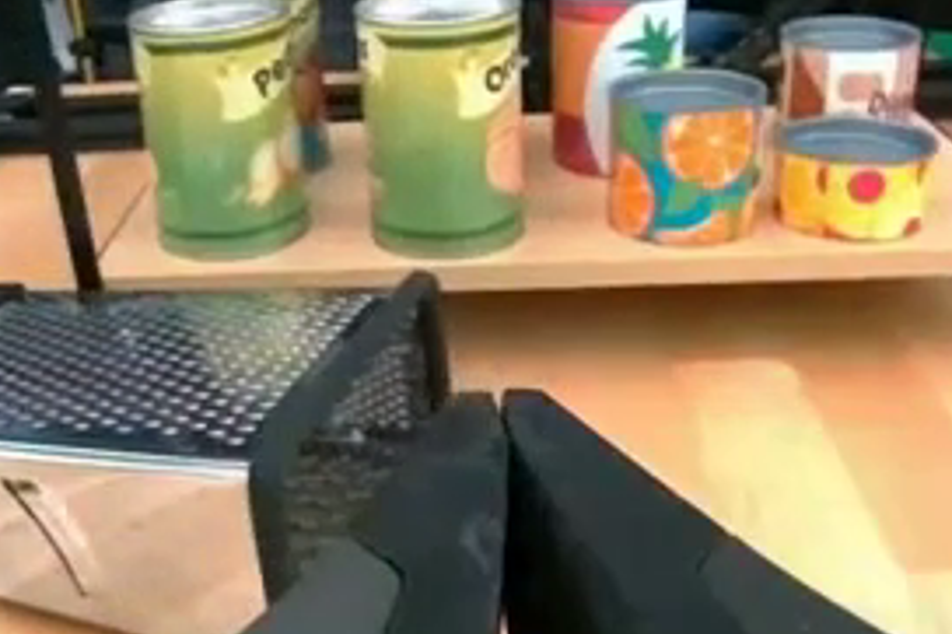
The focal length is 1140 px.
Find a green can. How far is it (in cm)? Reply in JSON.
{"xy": [439, 33], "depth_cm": 42.3}
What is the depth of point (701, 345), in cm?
48.1
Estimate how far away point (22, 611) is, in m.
0.353
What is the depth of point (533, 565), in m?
0.085
